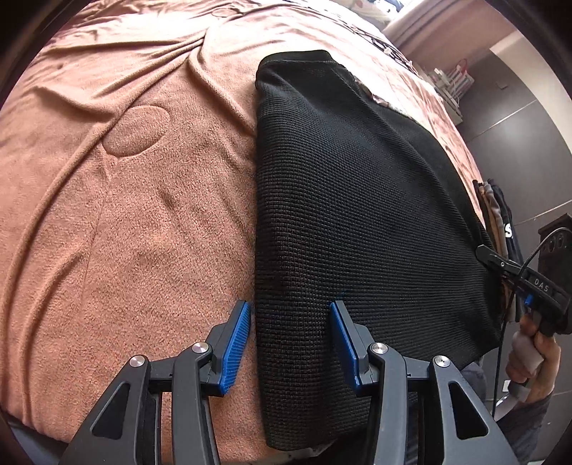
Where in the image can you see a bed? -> column 125, row 215
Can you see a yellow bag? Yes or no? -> No.
